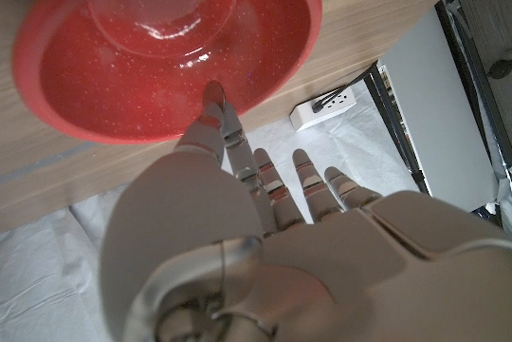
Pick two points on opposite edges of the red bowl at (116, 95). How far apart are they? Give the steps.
True size ≈ 15.7 cm
Opposite edges: (13, 71), (295, 71)
Size in the image = 295 − 13 = 282 px
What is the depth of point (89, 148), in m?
0.27
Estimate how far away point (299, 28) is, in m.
0.14
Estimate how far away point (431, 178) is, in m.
1.53
